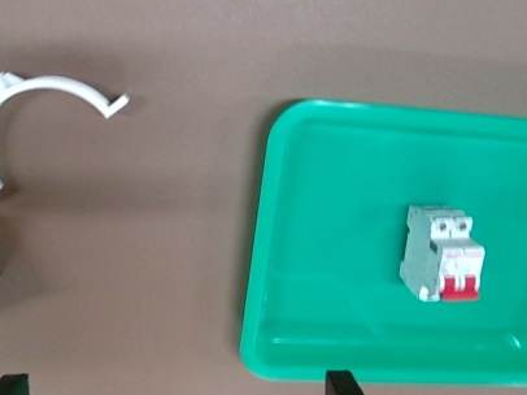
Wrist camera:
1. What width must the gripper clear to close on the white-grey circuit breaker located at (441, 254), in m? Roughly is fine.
Roughly 0.07 metres.
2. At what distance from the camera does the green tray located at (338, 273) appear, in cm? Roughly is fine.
Roughly 47 centimetres.
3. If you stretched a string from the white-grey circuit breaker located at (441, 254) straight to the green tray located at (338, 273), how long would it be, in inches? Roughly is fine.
Roughly 4 inches.
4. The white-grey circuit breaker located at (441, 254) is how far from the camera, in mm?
Roughly 400 millimetres.
